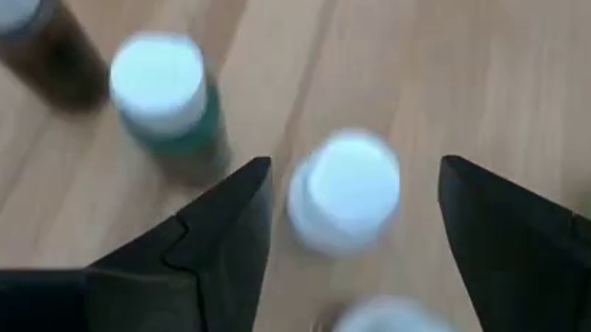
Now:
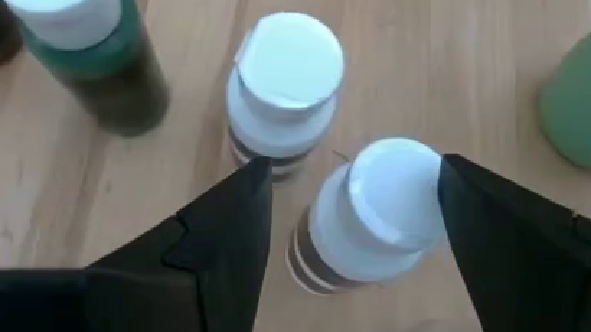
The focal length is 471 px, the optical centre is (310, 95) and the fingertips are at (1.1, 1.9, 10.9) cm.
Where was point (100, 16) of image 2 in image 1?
[191, 113]
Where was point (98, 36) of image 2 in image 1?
[186, 128]
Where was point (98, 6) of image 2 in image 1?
[191, 106]
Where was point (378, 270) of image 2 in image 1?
out of view
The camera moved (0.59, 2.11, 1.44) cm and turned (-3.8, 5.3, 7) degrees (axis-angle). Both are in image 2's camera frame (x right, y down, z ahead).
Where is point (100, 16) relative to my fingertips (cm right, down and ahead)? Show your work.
Match in image 1: (191, 113)
Lens distortion: small
Without the rotation = (191, 113) rotated by (3.8, -5.3, -7) degrees = (145, 99)
Parallax in y = 99 − 16 = 83 px
Pixels from centre = 99 − 95 = 4 px
Depth = (focal length × move down − pixels from centre × move ahead) / parallax = (471 × 2.11 − 4 × 1.44) / 83 = (993.81 − 5.76) / 83 = 988.05 / 83 = 11.9 cm
Right of the camera = (x − centre x) × depth / focal length = (100 − 310) × 11.9 / 471 = -5.3 cm
Down from the camera = (y − centre y) × depth / focal length = (16 − 95) × 11.9 / 471 = -2.0 cm
From the fingertips = (right, down, depth) − fingertips = (-5.3, -2.0, 11.9) − (1.1, 1.9, 10.9) = (-6.4, -3.9, 1.0) cm
Is that point where the fingertips would close? no
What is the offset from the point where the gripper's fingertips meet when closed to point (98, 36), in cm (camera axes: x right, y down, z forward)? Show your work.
Match in image 1: (186, 128)
Lens distortion: small
Without the rotation = (186, 128) rotated by (3.8, -5.3, -7) degrees = (142, 115)
Parallax in y = 115 − 36 = 79 px
Pixels from centre = 115 − 95 = 20 px
Depth = (focal length × move down − pixels from centre × move ahead) / parallax = (471 × 2.11 − 20 × 1.44) / 79 = (993.81 − 28.8) / 79 = 965.01 / 79 = 12.2 cm
Right of the camera = (x − centre x) × depth / focal length = (98 − 310) × 12.2 / 471 = -5.5 cm
Down from the camera = (y − centre y) × depth / focal length = (36 − 95) × 12.2 / 471 = -1.5 cm
From the fingertips = (right, down, depth) − fingertips = (-5.5, -1.5, 12.2) − (1.1, 1.9, 10.9) = (-6.6, -3.4, 1.3) cm
Is that point where the fingertips would close? no
